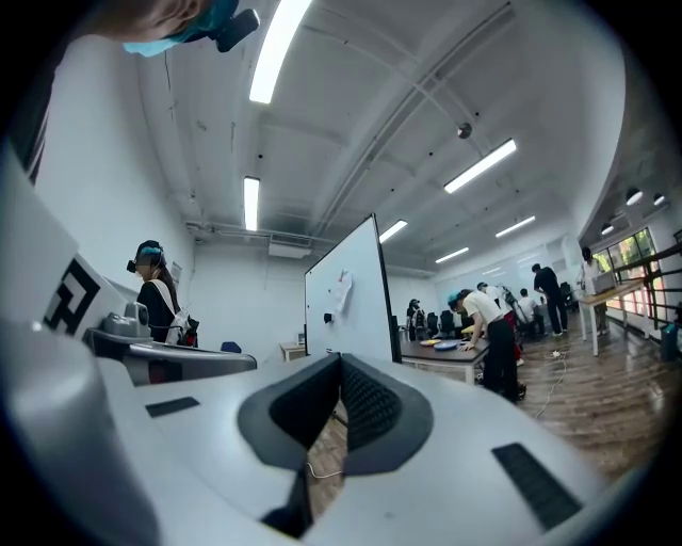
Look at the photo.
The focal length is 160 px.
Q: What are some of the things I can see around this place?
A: There are several people, a whiteboard, tables, ceiling lights, a wooden-looking floor and a grey gripper in the foreground.
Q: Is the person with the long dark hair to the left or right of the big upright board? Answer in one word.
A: Left
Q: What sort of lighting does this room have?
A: Bright, white ceiling strip lights
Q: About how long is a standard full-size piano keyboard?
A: About 1.2 metres
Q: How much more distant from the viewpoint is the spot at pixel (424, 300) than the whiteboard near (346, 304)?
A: About 5.01 metres.
